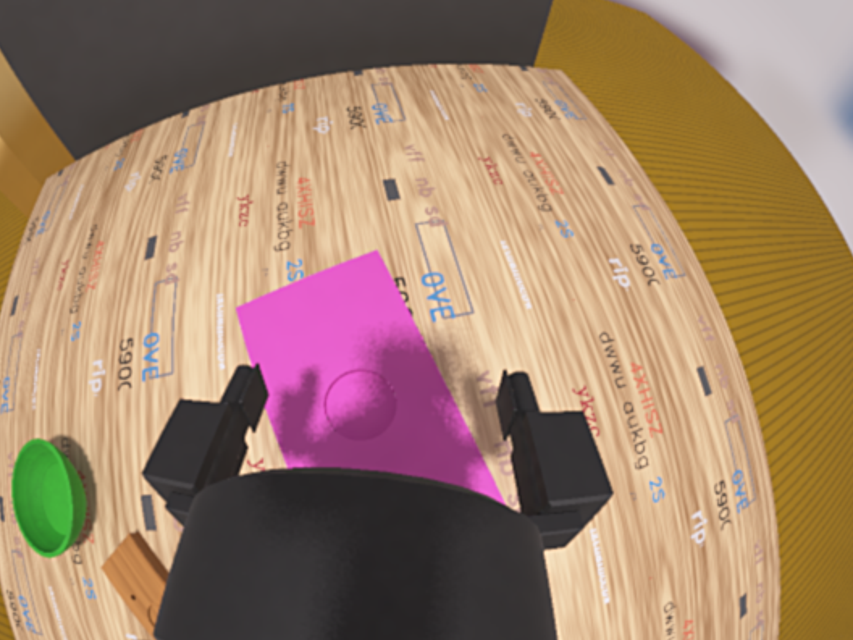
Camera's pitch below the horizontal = 66 degrees
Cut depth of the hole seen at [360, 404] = 0.6 cm
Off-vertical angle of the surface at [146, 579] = 90 degrees
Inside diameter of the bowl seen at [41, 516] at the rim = 8.7 cm
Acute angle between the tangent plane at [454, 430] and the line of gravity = 90 degrees
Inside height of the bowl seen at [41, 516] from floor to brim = 2.6 cm
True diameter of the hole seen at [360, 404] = 4.6 cm
